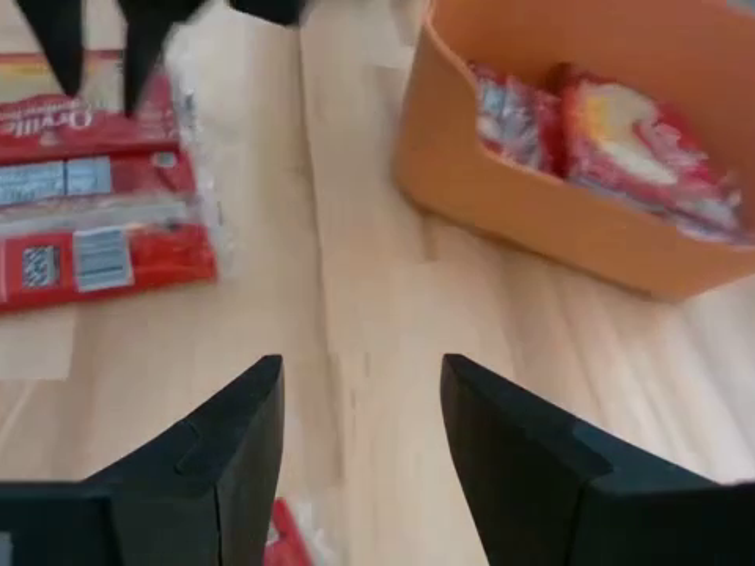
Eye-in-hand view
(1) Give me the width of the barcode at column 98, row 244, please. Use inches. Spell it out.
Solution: one inch
